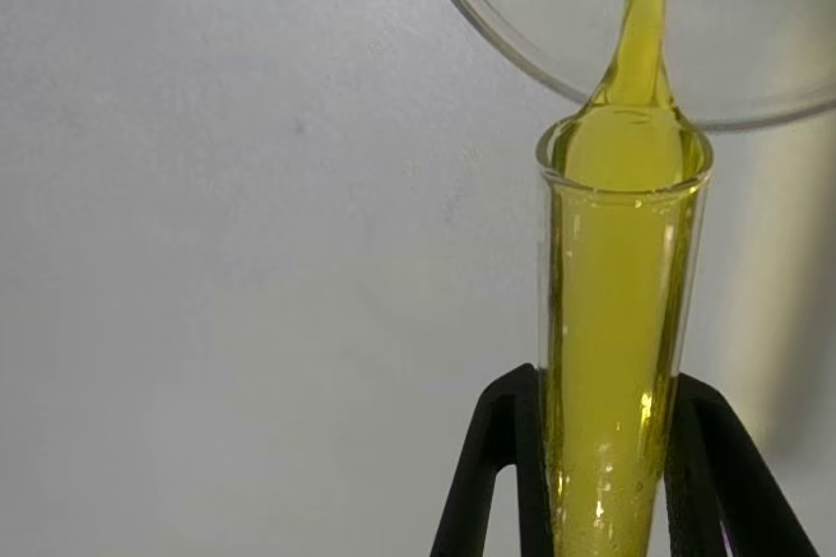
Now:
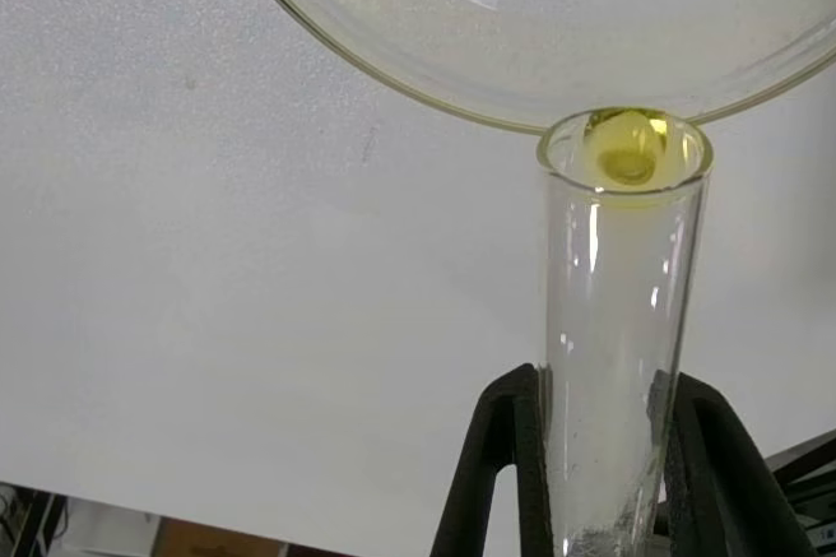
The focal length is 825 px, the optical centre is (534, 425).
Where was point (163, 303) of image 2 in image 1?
[213, 378]
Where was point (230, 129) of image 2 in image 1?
[322, 181]
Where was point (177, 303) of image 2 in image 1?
[227, 379]
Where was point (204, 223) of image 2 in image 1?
[274, 286]
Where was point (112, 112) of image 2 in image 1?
[216, 156]
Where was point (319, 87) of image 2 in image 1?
[415, 141]
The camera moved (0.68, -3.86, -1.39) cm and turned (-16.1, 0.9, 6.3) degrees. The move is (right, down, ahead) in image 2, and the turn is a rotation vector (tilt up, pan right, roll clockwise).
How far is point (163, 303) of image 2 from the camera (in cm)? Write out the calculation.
Same point in image 1: (213, 378)
Lens distortion: small
Without the rotation = (213, 378) rotated by (16.1, -0.9, -6.3) degrees = (164, 174)
Disparity in y = 174 - 303 = -129 px
Pixels from centre = 174 - 425 = -251 px
Depth = (focal length × move down - pixels from centre × move ahead) / disparity = (825 × (-3.86) - (-251) × (-1.39)) / (-129) = (-3184.5 - 348.89) / (-129) = -3533.39 / (-129) = 27.4 cm
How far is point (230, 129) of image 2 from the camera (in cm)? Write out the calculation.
Same point in image 1: (322, 181)
Lens distortion: small
Without the rotation = (322, 181) rotated by (16.1, -0.9, -6.3) degrees = (236, -73)
Disparity in y = -73 - 129 = -202 px
Pixels from centre = -73 - 425 = -498 px
Depth = (focal length × move down - pixels from centre × move ahead) / disparity = (825 × (-3.86) - (-498) × (-1.39)) / (-202) = (-3184.5 - 692.22) / (-202) = -3876.72 / (-202) = 19.2 cm
